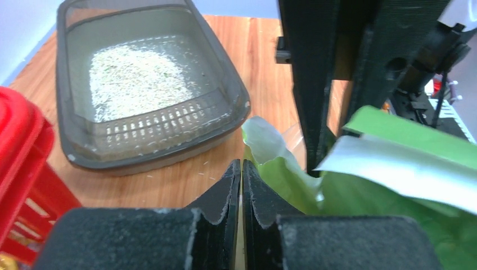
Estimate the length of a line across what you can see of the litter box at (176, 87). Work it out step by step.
Physical size ≈ 25.9 cm
Edge pixels: (57, 87), (244, 87)
Size in the image = 244 − 57 = 187 px
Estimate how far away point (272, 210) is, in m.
0.08
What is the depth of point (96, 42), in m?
0.48
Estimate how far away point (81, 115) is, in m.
0.32
